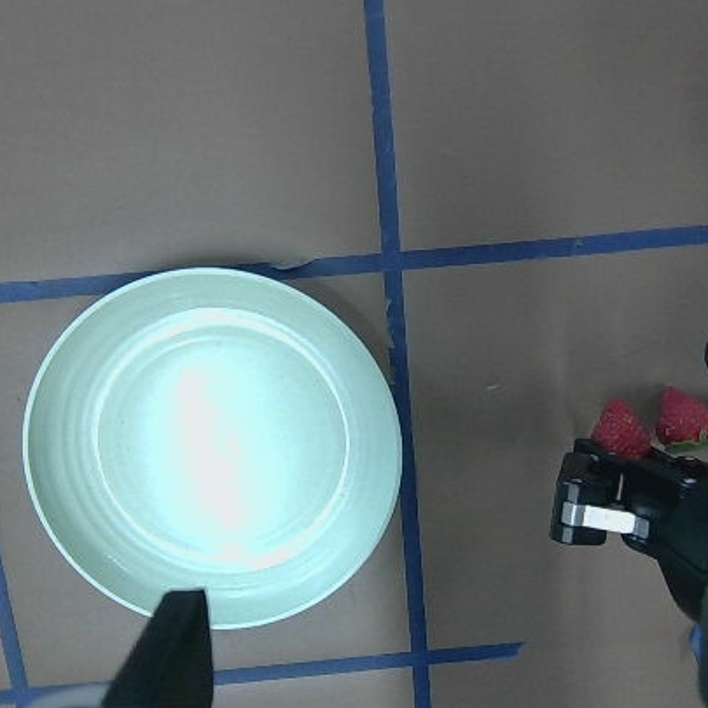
If the gripper and the red strawberry at x=619, y=432 were listed in the camera's left-to-right order, would the red strawberry at x=619, y=432 come last?
Options: no | yes
-> yes
Could the gripper sweep through the whole left half of the photo and hit the red strawberry at x=619, y=432?
Options: no | yes
-> no
